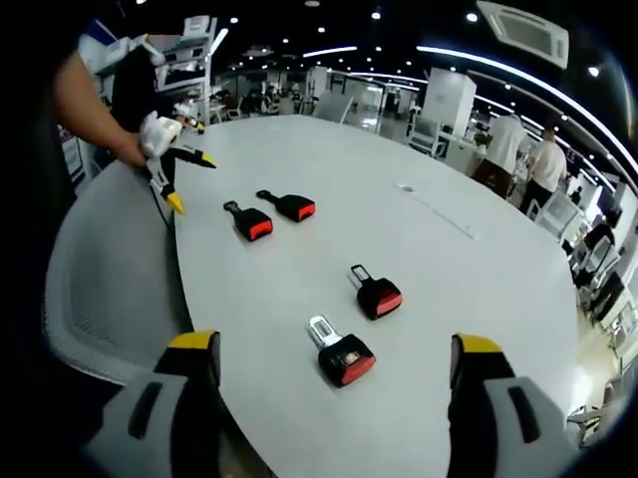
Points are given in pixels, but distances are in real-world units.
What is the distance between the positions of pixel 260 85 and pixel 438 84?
4718 mm

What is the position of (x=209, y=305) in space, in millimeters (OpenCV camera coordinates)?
(-151, 80, 238)

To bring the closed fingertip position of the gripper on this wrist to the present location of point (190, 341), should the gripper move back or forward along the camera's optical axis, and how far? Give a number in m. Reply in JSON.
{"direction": "back", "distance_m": 0.059}

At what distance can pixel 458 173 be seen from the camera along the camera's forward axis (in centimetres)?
83.8

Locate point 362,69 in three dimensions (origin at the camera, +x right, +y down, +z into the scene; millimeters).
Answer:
(1155, -5505, 4878)

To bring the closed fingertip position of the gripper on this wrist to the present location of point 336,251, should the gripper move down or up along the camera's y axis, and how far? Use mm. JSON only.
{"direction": "up", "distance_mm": 49}

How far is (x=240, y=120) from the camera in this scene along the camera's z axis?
1.40 metres

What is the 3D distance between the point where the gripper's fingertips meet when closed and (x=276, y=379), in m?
0.11

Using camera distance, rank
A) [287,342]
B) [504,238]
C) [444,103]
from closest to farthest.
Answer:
1. [287,342]
2. [504,238]
3. [444,103]

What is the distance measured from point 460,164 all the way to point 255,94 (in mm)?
5294

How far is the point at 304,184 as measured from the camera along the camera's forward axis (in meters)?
0.52

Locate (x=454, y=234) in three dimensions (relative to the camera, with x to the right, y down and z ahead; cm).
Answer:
(29.3, -2.1, 41.9)

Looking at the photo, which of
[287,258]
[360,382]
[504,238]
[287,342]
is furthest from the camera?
[504,238]

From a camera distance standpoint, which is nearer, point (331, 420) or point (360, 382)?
point (331, 420)

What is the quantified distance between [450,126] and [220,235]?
202.41 inches

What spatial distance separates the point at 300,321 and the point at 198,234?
0.820 feet

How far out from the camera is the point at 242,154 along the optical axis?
0.69m

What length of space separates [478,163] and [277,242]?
10.401ft

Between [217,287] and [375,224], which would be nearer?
[217,287]

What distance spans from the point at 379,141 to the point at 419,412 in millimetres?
1172

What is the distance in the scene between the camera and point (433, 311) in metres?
0.26

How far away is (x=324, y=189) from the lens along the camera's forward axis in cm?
50.4

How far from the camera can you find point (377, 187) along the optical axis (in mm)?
549

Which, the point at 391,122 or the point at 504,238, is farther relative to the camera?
the point at 391,122

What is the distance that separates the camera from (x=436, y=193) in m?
0.58

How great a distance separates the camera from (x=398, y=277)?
1.013 ft

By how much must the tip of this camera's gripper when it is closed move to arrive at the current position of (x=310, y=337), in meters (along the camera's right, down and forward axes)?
(-0.021, 0.046, 0.101)
